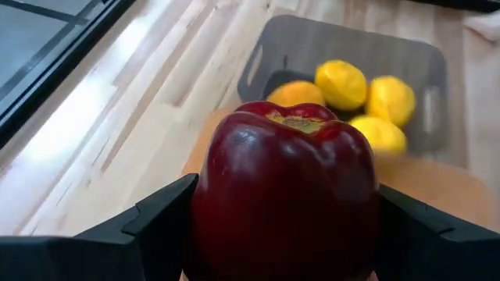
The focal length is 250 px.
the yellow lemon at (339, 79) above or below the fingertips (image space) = above
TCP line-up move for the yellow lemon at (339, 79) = right: 4 in, then up: 1 in
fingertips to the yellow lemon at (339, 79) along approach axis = 8 in
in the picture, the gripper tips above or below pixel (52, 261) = above
